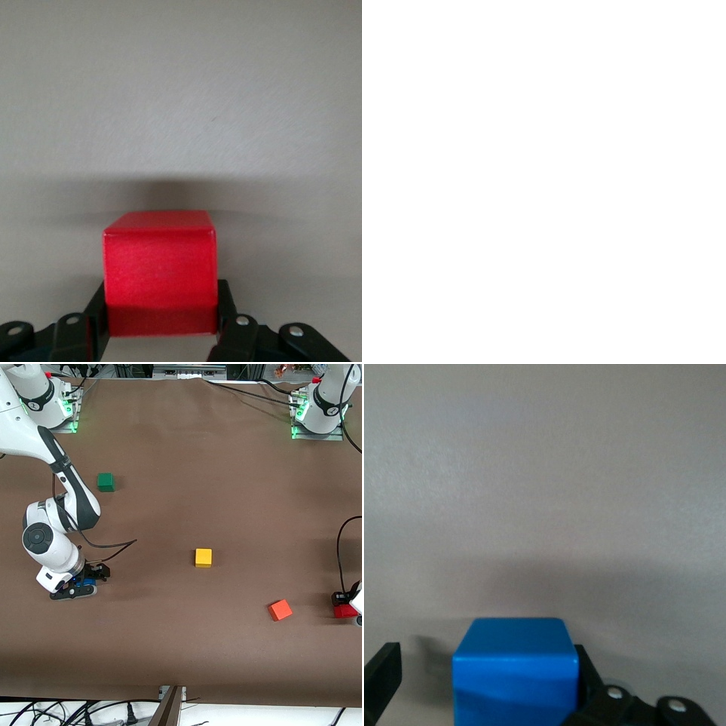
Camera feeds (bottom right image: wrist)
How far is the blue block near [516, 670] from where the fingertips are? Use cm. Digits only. 5
